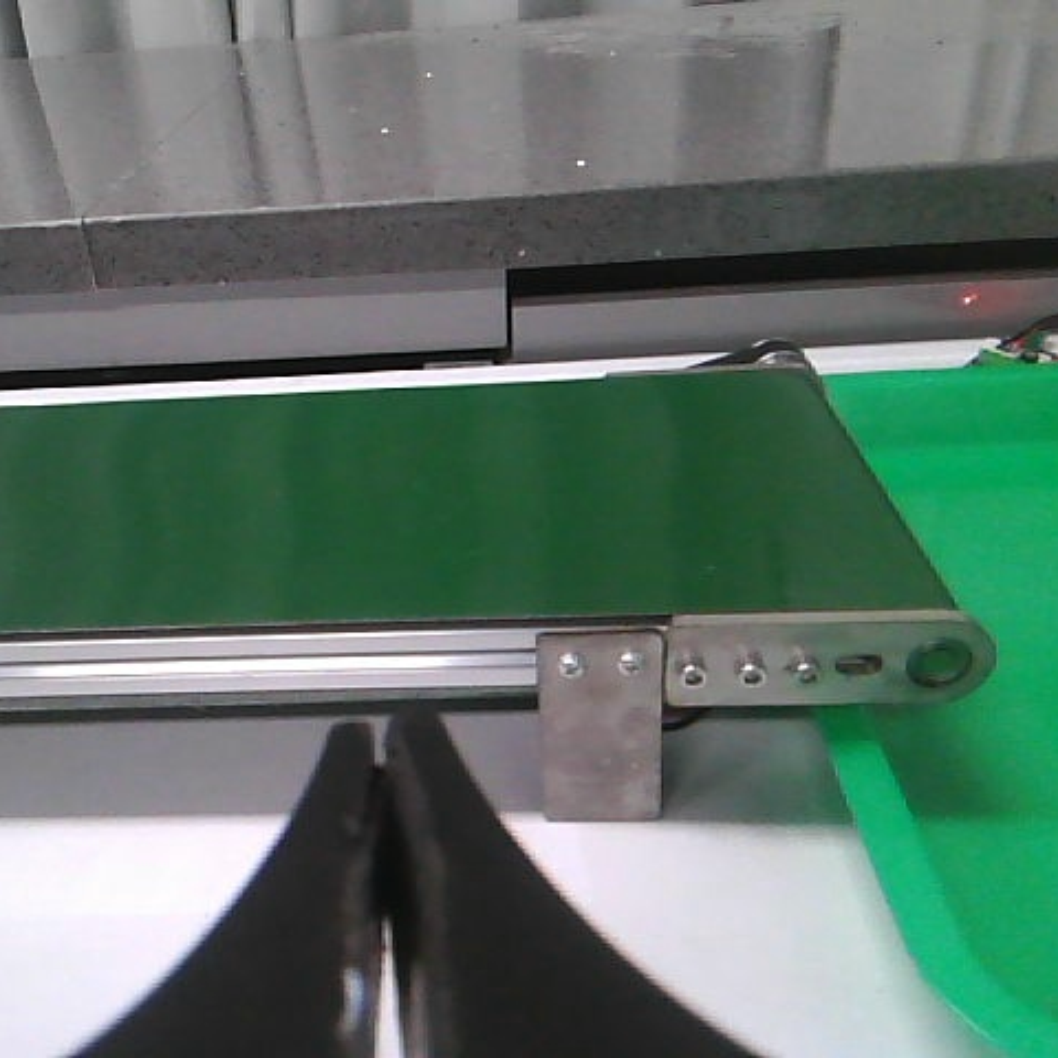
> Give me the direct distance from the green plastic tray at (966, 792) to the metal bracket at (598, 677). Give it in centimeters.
About 11.2 cm, straight-line.
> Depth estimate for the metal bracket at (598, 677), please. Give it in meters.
Close to 0.289 m.
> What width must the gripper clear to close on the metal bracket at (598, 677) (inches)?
1.3 in wide.
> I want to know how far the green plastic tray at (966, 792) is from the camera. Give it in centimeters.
Roughly 30.5 cm from the viewpoint.
